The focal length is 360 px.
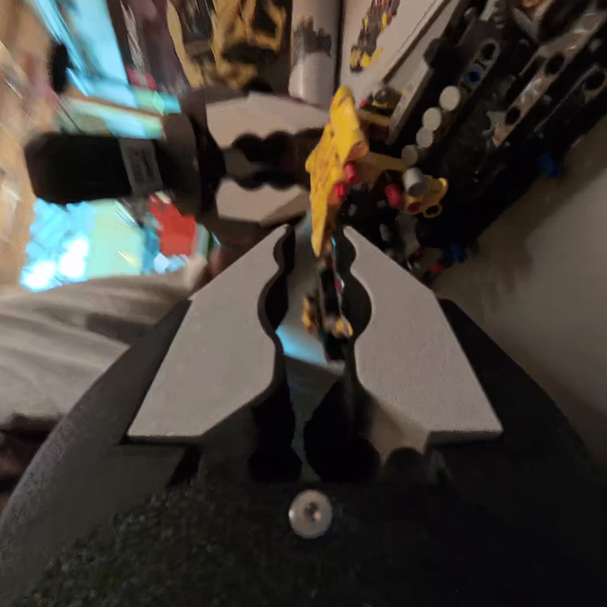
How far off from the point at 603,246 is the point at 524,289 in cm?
3.0

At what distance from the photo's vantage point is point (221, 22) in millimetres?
434

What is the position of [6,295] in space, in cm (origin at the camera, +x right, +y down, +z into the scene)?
(-33.1, -1.4, 42.0)

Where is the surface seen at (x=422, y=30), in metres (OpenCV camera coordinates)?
(0.073, -0.166, 0.196)

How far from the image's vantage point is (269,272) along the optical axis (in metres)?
0.106

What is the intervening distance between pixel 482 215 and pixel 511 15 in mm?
68

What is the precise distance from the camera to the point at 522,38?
4.20 inches

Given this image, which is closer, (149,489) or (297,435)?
(149,489)

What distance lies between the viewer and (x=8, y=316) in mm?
391

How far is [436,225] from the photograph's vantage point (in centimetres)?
14.0

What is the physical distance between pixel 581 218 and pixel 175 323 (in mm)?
126

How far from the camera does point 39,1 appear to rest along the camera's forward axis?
353.6 centimetres

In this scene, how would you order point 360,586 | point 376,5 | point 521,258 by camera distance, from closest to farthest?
point 360,586 < point 521,258 < point 376,5

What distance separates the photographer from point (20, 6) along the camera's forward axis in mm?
4343

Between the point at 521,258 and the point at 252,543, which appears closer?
the point at 252,543

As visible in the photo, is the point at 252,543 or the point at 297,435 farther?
the point at 297,435

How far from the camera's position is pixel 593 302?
105 millimetres

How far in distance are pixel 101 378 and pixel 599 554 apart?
0.088m

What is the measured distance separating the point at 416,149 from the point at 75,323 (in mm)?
409

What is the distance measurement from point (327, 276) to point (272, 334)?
15.6cm

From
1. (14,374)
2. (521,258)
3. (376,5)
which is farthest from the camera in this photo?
(14,374)

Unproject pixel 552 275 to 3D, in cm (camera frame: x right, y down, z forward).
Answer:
(8.5, -1.1, 11.8)

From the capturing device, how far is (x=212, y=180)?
24.1cm
